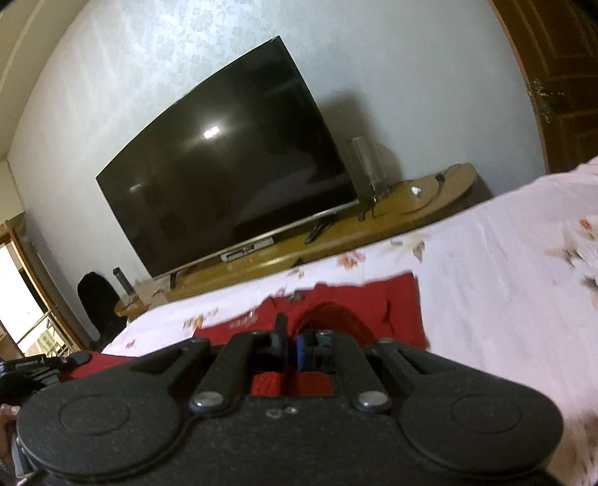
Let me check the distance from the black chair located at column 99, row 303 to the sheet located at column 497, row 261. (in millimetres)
2529 mm.

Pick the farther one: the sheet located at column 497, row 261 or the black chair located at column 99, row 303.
The black chair.

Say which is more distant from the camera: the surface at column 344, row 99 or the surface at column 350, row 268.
The surface at column 344, row 99.

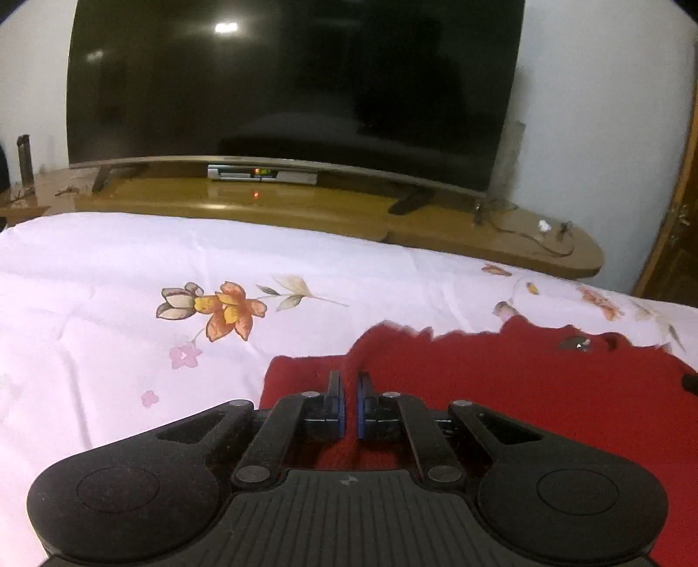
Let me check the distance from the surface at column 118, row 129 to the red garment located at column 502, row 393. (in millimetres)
924 mm.

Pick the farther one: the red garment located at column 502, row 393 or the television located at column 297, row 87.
The television.

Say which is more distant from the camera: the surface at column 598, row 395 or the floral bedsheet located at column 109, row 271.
The floral bedsheet located at column 109, row 271.

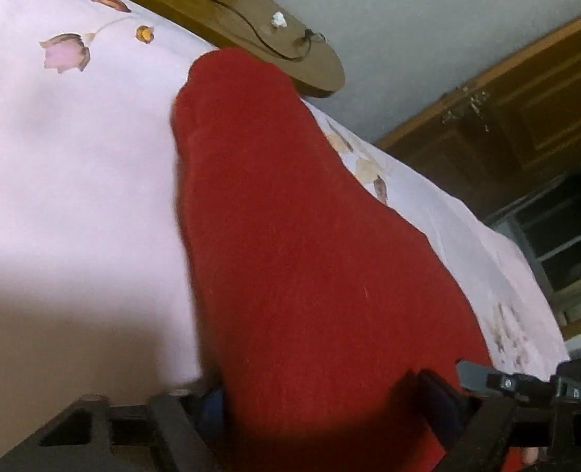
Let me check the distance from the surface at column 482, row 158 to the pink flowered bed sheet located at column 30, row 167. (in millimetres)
1516 mm.

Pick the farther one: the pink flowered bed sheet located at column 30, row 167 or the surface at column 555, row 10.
The surface at column 555, row 10.

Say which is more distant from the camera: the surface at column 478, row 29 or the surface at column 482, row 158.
The surface at column 482, row 158.

